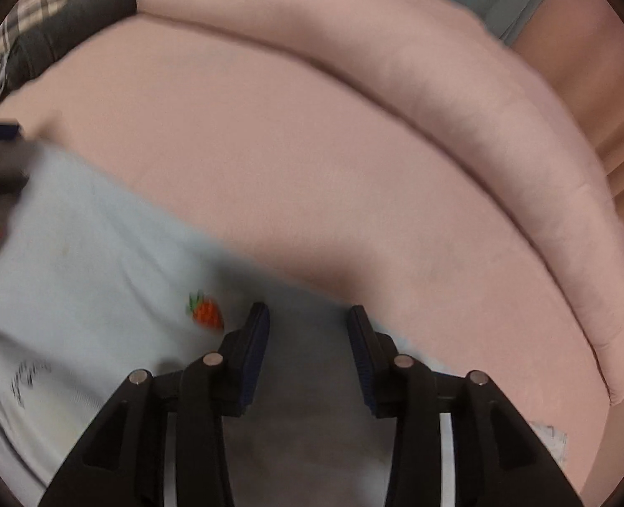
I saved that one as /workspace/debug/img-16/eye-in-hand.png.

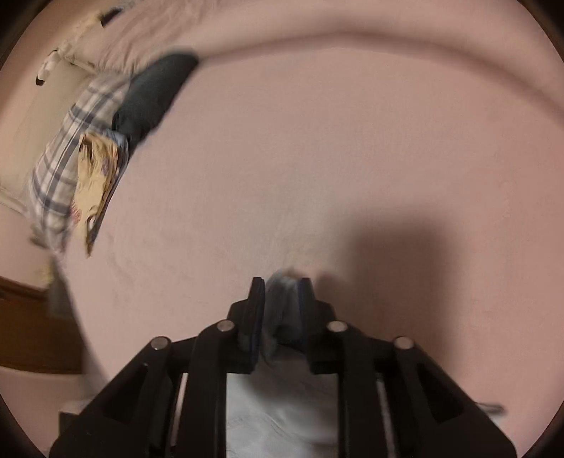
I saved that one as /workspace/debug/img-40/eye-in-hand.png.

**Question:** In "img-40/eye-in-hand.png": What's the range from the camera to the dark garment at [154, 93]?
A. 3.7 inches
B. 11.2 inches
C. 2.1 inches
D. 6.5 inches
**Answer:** B. 11.2 inches

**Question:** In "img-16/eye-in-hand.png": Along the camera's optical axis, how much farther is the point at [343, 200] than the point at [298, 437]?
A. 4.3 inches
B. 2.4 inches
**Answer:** B. 2.4 inches

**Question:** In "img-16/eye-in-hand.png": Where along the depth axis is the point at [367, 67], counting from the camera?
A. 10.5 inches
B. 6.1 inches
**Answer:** B. 6.1 inches

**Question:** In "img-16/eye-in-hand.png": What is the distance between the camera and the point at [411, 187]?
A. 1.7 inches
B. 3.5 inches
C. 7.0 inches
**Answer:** C. 7.0 inches

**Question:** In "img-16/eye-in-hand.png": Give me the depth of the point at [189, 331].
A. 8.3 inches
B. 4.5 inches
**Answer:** B. 4.5 inches

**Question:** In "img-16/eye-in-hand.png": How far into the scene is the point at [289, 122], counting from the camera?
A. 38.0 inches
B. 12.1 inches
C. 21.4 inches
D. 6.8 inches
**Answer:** D. 6.8 inches

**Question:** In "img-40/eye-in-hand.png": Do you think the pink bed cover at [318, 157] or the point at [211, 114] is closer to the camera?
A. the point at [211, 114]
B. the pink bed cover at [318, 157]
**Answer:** B. the pink bed cover at [318, 157]

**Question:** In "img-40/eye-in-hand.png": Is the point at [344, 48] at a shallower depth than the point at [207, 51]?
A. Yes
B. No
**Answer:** A. Yes

